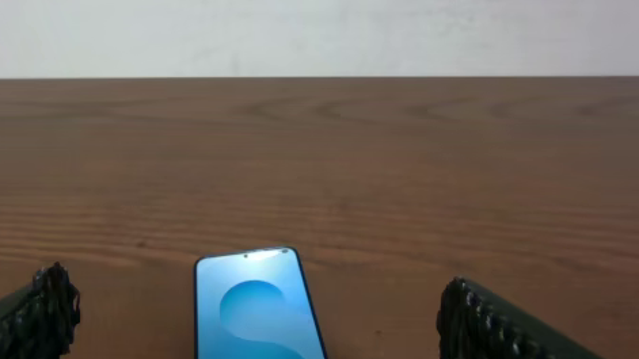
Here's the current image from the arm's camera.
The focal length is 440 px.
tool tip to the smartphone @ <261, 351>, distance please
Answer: 18.0 centimetres
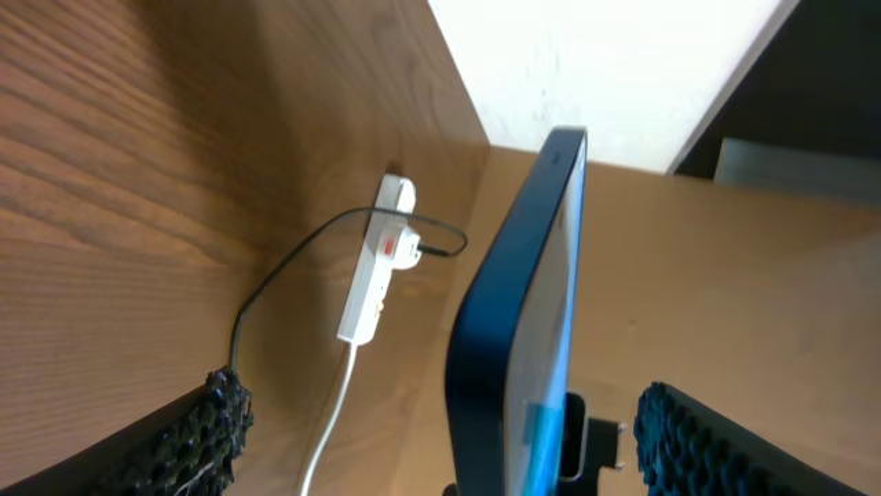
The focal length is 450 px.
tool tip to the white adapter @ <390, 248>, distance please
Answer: 41.8 centimetres
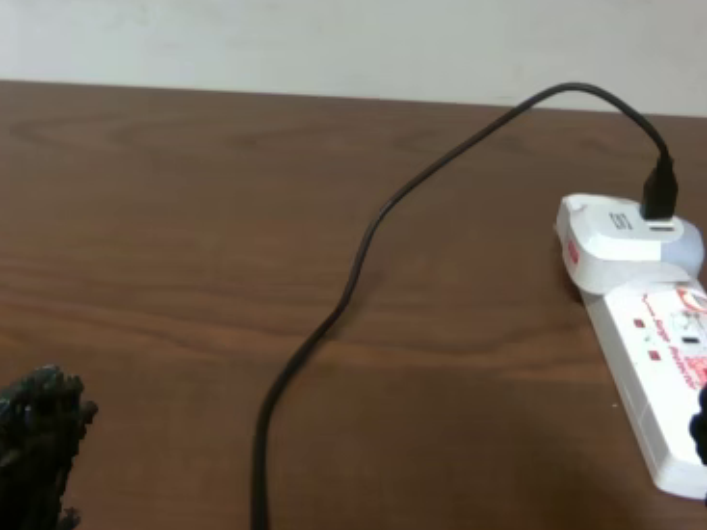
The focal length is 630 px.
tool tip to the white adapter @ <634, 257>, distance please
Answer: 27.5 centimetres
